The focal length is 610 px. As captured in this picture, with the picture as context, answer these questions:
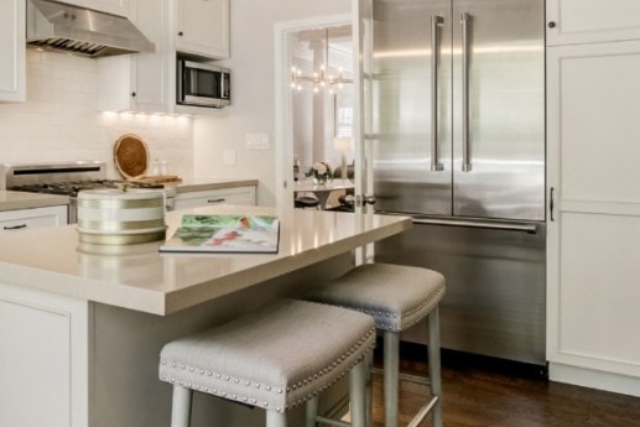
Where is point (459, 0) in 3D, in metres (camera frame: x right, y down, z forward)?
(0.73, -1.12, 3.15)

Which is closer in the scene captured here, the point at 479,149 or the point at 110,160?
the point at 479,149

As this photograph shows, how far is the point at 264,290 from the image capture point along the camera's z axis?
2.04m

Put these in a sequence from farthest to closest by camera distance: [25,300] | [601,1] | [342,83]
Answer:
[342,83] > [601,1] > [25,300]

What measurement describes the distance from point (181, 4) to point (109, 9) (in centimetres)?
60

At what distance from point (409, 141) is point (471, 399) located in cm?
130

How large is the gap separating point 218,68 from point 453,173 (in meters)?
2.07

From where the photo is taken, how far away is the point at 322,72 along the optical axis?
23.9ft

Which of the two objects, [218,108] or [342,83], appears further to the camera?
[342,83]

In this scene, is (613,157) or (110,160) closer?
(613,157)

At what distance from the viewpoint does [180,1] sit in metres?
4.01

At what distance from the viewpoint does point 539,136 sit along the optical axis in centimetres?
305

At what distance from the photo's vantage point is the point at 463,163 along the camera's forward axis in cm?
322

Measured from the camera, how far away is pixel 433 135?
3.25m

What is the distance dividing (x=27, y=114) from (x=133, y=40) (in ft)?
2.46

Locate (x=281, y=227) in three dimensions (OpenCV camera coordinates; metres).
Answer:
(-0.13, 0.04, 1.99)

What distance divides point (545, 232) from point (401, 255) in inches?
29.9

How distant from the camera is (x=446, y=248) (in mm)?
3341

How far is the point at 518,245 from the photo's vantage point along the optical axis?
3.18m

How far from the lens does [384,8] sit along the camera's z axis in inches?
131

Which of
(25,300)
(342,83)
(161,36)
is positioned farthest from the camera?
(342,83)

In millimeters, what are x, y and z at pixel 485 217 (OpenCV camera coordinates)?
(839, 5, 3209)

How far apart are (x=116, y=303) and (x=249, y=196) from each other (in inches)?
128
